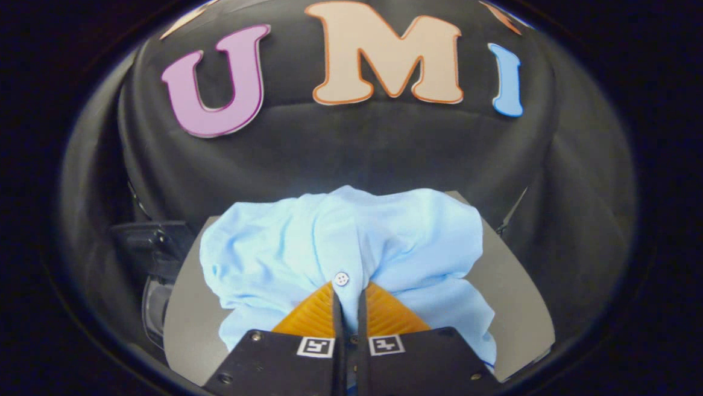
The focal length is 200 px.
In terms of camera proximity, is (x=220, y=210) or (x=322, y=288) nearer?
(x=322, y=288)

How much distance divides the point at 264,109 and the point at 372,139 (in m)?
0.252

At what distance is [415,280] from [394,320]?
0.172 feet

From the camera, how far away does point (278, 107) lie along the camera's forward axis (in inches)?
13.87

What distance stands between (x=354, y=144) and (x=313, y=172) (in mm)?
125

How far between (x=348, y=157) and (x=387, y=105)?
0.165 metres

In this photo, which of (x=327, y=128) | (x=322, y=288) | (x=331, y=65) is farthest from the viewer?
(x=327, y=128)

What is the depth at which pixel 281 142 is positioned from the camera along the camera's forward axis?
40.6 cm

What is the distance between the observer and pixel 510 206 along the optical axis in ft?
2.347

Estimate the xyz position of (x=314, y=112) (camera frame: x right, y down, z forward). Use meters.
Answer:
(-0.077, -0.205, 0.374)

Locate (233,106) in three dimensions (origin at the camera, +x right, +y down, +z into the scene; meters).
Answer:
(-0.255, -0.231, 0.327)

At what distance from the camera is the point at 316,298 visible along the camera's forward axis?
108mm

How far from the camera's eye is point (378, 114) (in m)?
0.399

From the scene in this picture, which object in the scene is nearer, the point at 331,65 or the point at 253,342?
the point at 253,342

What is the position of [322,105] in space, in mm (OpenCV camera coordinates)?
(-59, -219, 366)

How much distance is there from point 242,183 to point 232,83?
0.948 ft

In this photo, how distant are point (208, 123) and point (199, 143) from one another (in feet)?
0.220

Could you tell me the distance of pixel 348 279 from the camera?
0.402ft

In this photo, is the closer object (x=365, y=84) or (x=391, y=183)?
(x=365, y=84)

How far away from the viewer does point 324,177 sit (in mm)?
480

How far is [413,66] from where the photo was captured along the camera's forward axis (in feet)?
1.058

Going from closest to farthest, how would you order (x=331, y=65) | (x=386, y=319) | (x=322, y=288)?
(x=386, y=319) → (x=322, y=288) → (x=331, y=65)

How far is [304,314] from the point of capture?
0.294 ft
